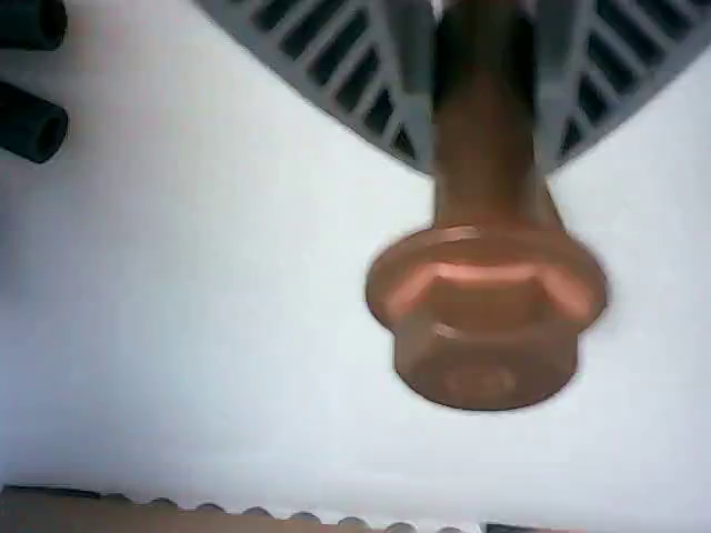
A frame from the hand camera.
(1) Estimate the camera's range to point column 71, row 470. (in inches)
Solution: Maybe 11.3 inches.
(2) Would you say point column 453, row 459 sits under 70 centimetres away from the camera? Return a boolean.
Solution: True
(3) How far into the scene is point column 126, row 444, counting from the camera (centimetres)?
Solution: Somewhere near 29.2 centimetres.
